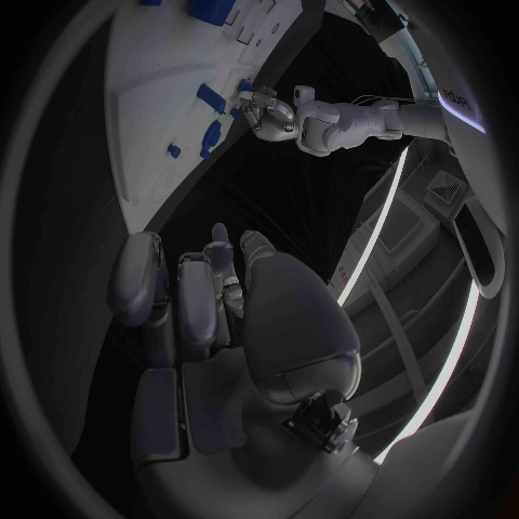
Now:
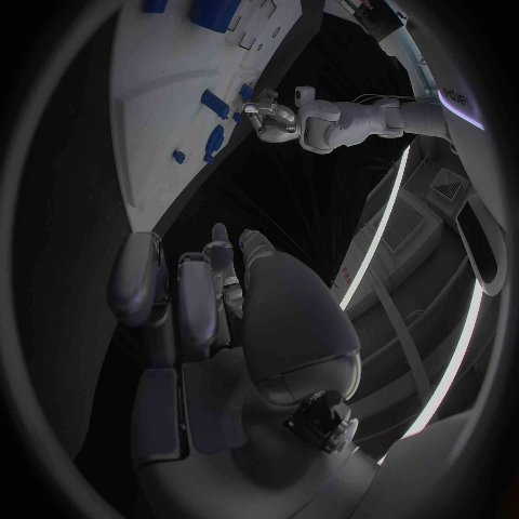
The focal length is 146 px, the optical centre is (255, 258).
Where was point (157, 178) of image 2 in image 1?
[152, 173]
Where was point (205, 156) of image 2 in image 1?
[202, 151]
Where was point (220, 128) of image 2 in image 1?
[217, 123]
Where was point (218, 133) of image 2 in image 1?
[215, 128]
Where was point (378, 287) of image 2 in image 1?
[374, 286]
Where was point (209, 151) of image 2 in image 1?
[205, 147]
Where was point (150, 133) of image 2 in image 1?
[145, 126]
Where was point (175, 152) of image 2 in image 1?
[171, 147]
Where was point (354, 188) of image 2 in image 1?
[351, 188]
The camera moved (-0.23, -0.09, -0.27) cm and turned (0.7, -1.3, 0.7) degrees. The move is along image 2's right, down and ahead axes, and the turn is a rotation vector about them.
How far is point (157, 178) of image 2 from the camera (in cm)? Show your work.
In image 1: (152, 173)
Lens distortion: too large to triangulate
Estimated depth ≈ 15.8 cm
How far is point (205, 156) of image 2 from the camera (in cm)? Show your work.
In image 1: (202, 151)
Lens distortion: too large to triangulate
Estimated depth ≈ 30.1 cm
